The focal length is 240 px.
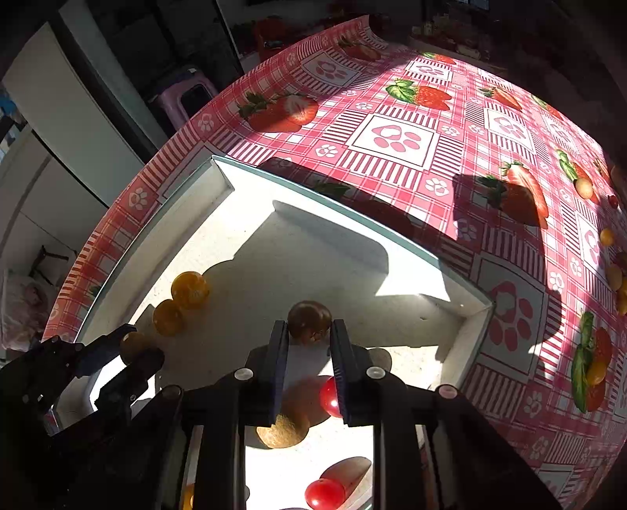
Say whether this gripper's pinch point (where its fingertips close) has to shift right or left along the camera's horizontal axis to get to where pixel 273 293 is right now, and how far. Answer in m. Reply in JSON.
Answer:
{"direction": "left", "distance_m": 0.021}

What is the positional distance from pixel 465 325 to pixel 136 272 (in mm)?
223

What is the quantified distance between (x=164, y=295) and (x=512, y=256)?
0.832ft

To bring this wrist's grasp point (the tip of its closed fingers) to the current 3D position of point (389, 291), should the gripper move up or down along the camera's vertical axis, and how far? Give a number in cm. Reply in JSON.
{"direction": "up", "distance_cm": 2.3}

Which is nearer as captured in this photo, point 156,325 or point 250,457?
point 250,457

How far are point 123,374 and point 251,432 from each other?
82 mm

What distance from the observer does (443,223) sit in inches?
5.73

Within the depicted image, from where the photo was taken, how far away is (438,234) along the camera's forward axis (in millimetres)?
143

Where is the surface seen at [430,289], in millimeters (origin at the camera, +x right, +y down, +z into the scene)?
(66, 12, 117)

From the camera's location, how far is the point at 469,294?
0.096 metres

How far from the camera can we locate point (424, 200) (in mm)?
155

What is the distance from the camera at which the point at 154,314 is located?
129 millimetres

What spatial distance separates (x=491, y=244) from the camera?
5.19 inches

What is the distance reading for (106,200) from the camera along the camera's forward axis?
0.832m

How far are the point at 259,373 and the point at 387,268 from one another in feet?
0.293

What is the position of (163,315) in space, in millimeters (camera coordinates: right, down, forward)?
(-88, 29, 128)

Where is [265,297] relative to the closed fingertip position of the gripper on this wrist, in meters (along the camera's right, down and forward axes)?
(-0.026, -0.019, 0.013)

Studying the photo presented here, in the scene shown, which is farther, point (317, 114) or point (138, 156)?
point (138, 156)

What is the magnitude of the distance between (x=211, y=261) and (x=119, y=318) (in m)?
0.100

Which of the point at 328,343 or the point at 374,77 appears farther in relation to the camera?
the point at 374,77

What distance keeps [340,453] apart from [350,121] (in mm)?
266

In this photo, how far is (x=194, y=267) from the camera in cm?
16.0

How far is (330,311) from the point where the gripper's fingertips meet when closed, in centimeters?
1.7

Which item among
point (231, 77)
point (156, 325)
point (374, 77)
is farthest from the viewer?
point (231, 77)

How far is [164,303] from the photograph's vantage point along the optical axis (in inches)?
5.16

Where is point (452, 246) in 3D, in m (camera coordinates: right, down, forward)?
(0.096, -0.014, 0.138)

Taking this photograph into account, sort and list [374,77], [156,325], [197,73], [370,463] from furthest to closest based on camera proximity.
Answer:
[197,73], [374,77], [156,325], [370,463]
